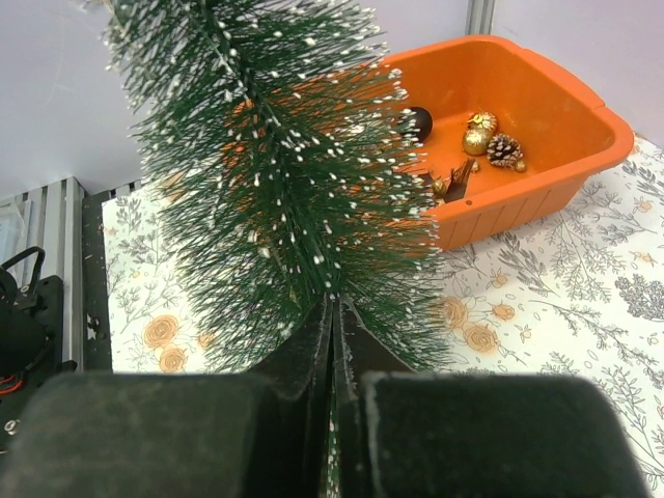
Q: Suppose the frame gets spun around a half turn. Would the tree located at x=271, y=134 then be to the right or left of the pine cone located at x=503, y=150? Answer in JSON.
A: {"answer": "right"}
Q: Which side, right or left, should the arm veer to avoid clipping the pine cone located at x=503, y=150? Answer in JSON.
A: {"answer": "left"}
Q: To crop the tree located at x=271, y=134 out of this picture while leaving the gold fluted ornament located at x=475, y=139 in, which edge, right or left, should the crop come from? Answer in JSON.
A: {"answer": "left"}
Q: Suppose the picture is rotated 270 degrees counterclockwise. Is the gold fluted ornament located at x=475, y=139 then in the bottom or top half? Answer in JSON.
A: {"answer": "bottom"}
